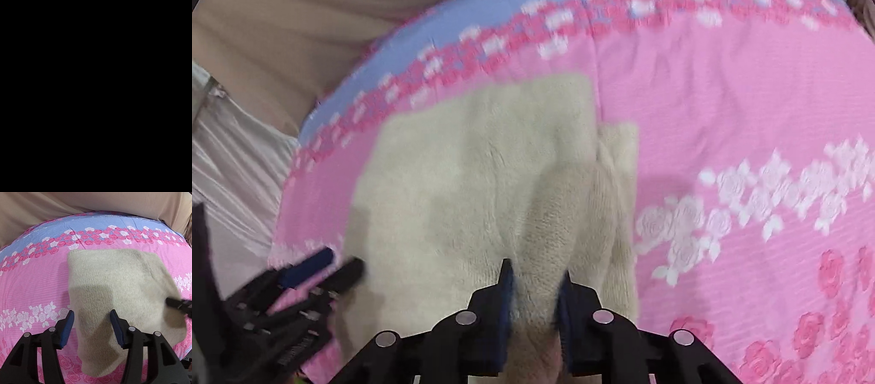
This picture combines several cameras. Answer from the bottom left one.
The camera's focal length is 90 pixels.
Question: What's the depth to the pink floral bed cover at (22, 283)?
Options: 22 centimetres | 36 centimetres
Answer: 22 centimetres

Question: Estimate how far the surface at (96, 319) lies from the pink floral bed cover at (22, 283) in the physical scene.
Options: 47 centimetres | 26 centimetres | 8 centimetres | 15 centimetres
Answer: 26 centimetres

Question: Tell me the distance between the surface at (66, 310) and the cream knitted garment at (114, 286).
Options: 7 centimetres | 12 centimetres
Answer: 12 centimetres

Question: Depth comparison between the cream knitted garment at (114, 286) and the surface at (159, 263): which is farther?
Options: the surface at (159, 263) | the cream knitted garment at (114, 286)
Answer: the surface at (159, 263)

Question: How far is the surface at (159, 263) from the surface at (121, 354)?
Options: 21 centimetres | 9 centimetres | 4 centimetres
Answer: 21 centimetres

